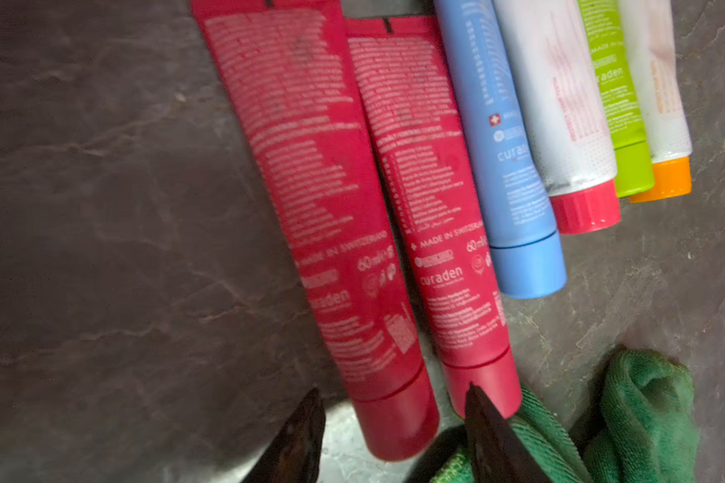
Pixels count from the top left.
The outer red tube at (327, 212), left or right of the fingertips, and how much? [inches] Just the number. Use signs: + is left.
0.8
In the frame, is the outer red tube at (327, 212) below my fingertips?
no
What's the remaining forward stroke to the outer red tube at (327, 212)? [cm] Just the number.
1.3
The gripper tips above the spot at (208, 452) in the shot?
yes
